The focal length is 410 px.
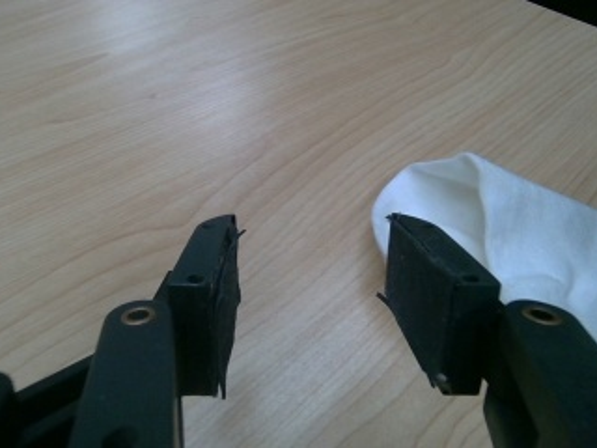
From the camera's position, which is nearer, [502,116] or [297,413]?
[297,413]

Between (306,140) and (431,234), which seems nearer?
(431,234)

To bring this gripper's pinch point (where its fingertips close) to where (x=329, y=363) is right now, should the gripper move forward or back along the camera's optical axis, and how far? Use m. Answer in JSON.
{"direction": "forward", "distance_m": 0.033}

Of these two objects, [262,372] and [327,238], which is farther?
[327,238]

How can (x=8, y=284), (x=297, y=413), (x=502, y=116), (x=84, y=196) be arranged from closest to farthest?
(x=297, y=413), (x=8, y=284), (x=84, y=196), (x=502, y=116)

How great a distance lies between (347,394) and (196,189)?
11.4 centimetres

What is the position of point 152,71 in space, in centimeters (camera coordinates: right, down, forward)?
(-9.5, -9.8, 25.5)

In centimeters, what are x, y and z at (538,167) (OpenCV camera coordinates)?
(12.4, -3.0, 21.9)

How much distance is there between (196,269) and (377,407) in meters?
0.095

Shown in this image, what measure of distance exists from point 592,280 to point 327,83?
173mm

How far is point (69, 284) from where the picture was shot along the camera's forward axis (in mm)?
158

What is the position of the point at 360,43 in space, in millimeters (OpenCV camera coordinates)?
(44, -127, 289)

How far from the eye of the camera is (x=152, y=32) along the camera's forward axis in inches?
11.27

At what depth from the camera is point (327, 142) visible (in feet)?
0.727

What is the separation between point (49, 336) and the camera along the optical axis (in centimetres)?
14.5

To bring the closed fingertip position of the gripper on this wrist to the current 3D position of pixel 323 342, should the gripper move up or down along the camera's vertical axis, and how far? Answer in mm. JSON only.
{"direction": "down", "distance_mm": 37}

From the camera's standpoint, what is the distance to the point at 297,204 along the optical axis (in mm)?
193

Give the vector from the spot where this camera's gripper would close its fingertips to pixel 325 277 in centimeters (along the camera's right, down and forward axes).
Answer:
(0.9, 1.4, 5.5)

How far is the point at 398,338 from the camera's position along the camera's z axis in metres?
0.155

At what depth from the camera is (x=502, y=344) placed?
6.9 centimetres

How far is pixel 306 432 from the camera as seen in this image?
132mm

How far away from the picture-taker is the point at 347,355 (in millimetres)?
149

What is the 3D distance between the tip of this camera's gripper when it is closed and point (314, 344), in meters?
0.053

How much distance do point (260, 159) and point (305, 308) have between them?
0.285 feet

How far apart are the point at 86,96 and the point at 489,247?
232mm

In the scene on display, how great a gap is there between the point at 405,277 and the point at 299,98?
0.178 m

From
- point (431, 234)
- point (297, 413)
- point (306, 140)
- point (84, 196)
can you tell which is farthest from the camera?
point (306, 140)
